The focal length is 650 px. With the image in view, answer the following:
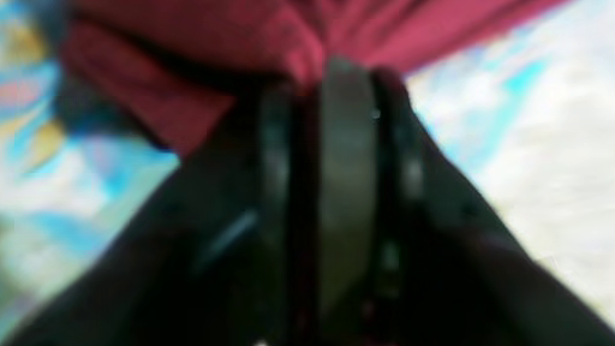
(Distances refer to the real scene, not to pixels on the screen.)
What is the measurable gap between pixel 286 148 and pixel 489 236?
0.111 ft

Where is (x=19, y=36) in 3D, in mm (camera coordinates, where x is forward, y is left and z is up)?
(197, 86, 41)

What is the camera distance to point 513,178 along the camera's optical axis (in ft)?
0.84

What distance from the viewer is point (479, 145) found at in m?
0.25

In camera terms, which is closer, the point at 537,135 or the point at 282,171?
the point at 282,171

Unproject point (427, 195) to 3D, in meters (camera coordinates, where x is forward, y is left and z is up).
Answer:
(0.090, -0.017, -0.003)

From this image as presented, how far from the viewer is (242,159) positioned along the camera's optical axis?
0.324ft

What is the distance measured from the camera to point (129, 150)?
209mm

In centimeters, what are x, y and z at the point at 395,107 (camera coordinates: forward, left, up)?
(10.2, -1.4, 1.0)

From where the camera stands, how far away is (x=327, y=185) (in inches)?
3.78

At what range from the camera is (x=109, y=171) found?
207 millimetres

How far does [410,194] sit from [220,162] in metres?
0.03

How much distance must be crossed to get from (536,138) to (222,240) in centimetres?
20.4

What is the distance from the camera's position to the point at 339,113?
0.10 metres

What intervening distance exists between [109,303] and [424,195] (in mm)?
43

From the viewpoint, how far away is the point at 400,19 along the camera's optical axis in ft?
0.72

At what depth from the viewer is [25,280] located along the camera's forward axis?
0.665 ft

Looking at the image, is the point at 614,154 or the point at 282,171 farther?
the point at 614,154
